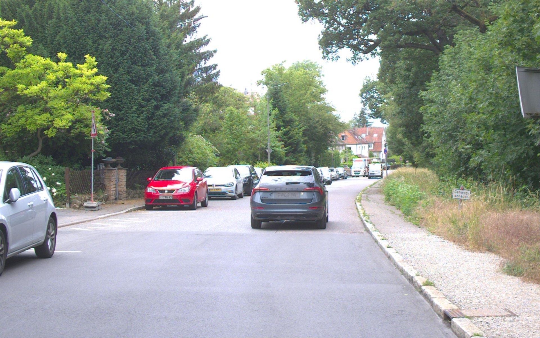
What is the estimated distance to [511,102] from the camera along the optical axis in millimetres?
25228

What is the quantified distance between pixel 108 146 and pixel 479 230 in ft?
62.6

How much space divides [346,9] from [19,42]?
87.2 ft

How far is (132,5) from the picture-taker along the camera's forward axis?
114 ft

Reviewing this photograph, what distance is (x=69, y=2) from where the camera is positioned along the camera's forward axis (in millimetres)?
37079

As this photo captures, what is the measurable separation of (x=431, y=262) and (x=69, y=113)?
57.3ft

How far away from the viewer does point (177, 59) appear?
116ft

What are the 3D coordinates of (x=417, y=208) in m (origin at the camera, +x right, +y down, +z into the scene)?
(4.12, 1.17, 26.57)

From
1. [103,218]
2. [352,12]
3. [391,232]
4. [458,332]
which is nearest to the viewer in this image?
[458,332]

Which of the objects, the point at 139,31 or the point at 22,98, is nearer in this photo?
the point at 22,98

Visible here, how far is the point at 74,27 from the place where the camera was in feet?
115

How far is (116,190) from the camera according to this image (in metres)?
33.5

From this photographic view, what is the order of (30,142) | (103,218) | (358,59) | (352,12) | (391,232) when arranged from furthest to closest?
(358,59) > (352,12) > (30,142) > (103,218) > (391,232)

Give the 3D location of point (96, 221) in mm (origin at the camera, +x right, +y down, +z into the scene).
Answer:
(-4382, 1417, 24608)

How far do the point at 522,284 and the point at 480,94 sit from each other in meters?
18.5

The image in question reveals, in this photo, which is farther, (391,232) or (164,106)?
(164,106)

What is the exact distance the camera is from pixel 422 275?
12.3 metres

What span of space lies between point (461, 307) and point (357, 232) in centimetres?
1179

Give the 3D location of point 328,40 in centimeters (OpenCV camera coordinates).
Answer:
(342, -702, 5470)

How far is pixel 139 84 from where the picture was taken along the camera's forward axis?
34.5 metres

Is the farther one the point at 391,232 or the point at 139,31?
the point at 139,31

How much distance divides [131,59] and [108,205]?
6986mm

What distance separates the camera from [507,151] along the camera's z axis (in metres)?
26.8
